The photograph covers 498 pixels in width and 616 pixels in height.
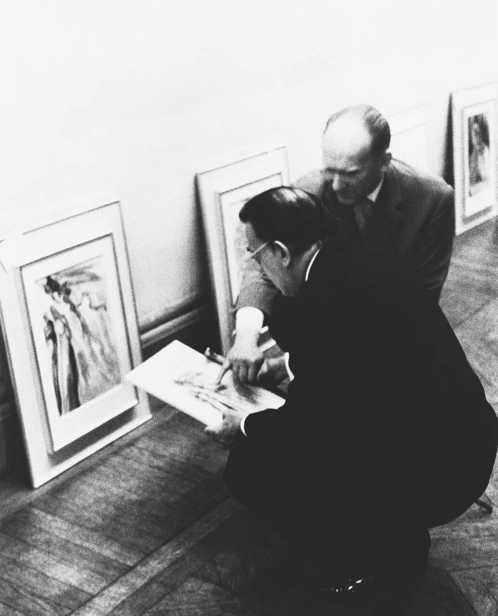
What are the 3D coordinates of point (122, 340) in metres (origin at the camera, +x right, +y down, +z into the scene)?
(-0.49, 0.12, 3.16)

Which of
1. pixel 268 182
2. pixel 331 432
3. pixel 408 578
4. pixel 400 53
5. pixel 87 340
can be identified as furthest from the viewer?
pixel 400 53

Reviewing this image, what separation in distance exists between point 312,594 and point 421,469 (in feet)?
1.82

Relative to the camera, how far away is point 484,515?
2699 millimetres

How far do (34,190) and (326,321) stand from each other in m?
1.33

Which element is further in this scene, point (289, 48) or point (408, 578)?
point (289, 48)

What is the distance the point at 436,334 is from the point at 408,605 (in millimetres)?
829

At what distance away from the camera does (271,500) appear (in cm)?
231

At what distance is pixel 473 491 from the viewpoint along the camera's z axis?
217cm

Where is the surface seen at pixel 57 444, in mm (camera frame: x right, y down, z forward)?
(-685, 488, 2951)

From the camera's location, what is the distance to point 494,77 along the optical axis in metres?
5.46

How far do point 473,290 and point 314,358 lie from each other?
2.72 meters

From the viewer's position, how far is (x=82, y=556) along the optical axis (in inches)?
102

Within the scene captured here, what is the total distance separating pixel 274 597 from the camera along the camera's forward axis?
7.80 ft

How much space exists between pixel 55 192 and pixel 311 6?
1681 millimetres

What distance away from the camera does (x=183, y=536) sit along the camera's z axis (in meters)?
2.66

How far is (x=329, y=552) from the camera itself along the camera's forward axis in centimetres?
230

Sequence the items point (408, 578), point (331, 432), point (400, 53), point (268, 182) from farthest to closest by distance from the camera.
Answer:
point (400, 53) > point (268, 182) > point (408, 578) > point (331, 432)

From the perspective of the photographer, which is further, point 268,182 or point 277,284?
point 268,182

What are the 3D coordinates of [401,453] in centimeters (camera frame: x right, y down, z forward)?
(38, 37, 208)

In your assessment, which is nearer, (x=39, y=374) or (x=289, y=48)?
(x=39, y=374)

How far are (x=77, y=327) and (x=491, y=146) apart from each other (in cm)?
350

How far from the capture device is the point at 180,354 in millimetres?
2688
